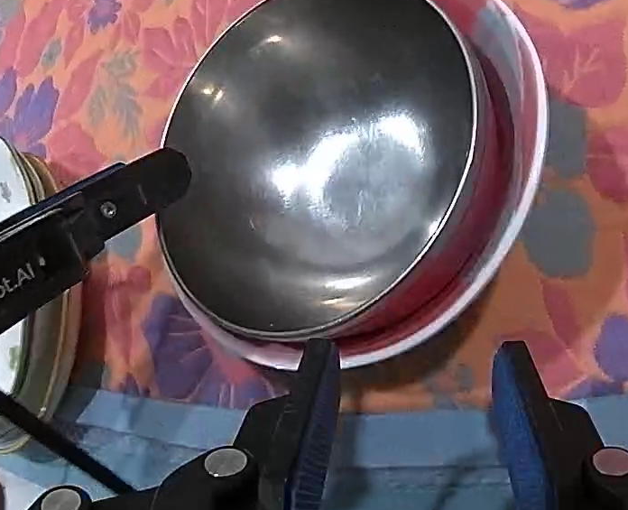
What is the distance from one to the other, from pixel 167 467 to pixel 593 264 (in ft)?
0.721

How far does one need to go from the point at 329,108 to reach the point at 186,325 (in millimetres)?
137

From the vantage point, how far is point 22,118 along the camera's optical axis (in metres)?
0.405

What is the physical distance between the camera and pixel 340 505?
0.217 meters

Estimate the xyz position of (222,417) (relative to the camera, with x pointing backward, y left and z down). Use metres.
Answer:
(-0.249, 0.044, 0.075)

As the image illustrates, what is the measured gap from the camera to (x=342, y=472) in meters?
0.218

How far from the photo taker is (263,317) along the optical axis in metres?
0.170

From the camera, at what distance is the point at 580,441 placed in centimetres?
7.6

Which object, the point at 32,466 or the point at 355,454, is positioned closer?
the point at 355,454

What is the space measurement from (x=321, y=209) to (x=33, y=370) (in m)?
0.194

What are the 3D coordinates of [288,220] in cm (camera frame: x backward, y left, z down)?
(-18.4, 0.9, -1.1)

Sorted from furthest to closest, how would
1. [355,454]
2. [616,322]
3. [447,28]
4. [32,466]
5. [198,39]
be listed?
[32,466] > [198,39] > [355,454] > [616,322] > [447,28]

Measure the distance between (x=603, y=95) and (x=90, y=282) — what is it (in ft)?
0.934

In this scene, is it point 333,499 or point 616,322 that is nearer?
point 616,322

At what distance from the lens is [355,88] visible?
0.573ft

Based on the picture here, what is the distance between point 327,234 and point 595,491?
12.1 centimetres

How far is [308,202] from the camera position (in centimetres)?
18.2

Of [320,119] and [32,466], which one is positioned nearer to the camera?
[320,119]

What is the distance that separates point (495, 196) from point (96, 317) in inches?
9.69

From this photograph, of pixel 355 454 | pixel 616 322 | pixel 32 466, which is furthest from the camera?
pixel 32 466

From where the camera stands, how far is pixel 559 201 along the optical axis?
0.188 metres

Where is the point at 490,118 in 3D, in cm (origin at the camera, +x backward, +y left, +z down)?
(-13.9, -4.6, -3.6)

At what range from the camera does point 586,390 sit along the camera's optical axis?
17.2 cm
